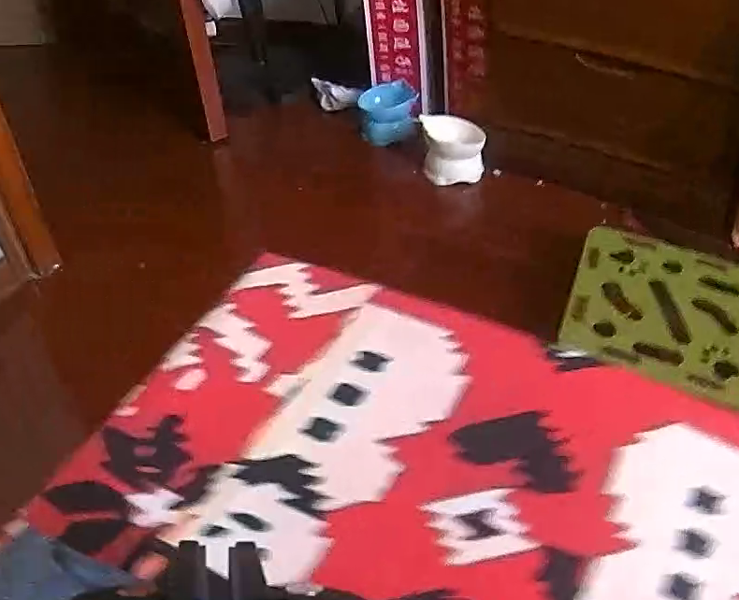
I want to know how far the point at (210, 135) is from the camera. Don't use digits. One hundred forty-seven centimetres.
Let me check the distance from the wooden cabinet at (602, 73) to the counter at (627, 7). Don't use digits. Thirteen centimetres.
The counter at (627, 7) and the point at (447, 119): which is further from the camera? The point at (447, 119).
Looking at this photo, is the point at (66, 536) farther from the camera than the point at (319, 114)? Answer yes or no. No.
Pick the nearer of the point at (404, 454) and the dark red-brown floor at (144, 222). The point at (404, 454).
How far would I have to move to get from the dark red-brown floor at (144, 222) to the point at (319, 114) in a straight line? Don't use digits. Fifty-one centimetres.
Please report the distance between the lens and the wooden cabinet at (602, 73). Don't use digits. One hundred twelve centimetres.
